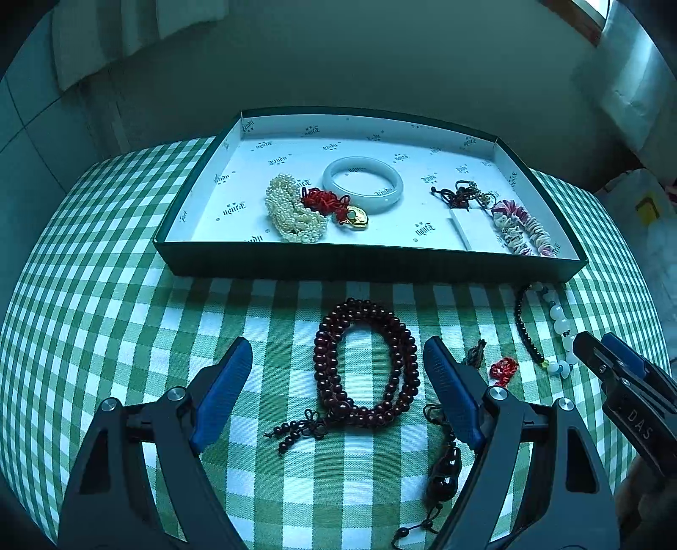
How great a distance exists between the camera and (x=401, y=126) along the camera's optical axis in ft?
0.862

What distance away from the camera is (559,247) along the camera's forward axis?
0.602 feet

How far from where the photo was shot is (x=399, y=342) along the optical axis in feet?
0.440

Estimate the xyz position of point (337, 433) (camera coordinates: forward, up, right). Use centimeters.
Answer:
(11.0, -7.8, -0.1)

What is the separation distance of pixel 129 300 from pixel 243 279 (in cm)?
9.0

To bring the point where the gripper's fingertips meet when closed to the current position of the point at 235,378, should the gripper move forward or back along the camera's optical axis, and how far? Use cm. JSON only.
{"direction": "back", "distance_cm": 4.1}

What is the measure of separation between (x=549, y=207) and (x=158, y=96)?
725 millimetres

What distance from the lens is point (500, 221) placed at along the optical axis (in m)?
0.194

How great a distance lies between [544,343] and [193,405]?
0.211 metres

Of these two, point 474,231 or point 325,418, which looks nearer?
point 325,418

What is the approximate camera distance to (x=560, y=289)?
6.72 inches

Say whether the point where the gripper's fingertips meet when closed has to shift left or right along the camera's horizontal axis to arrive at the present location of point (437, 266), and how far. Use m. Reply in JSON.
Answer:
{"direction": "right", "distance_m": 0.059}

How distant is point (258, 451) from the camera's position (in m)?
0.100

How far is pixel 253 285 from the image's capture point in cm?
15.3

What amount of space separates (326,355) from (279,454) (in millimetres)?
57

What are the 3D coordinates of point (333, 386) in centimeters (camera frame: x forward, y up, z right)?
(11.6, -5.3, -0.3)

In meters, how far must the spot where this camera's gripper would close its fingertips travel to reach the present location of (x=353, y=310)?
0.020

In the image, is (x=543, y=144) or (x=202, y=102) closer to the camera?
(x=202, y=102)

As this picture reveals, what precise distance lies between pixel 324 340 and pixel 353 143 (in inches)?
8.75

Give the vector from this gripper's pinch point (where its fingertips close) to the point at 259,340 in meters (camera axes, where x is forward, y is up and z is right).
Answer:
(0.004, -0.001, -0.043)

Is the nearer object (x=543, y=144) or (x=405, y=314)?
(x=405, y=314)

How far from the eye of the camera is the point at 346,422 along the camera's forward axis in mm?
113

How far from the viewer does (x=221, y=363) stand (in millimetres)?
88

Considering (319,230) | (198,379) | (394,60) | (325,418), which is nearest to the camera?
(198,379)

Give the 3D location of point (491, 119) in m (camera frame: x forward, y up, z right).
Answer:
(0.438, 0.353, 0.347)

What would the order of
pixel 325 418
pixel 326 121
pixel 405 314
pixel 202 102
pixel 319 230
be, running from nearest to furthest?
1. pixel 325 418
2. pixel 405 314
3. pixel 319 230
4. pixel 326 121
5. pixel 202 102

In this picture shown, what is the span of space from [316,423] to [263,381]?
3.5 centimetres
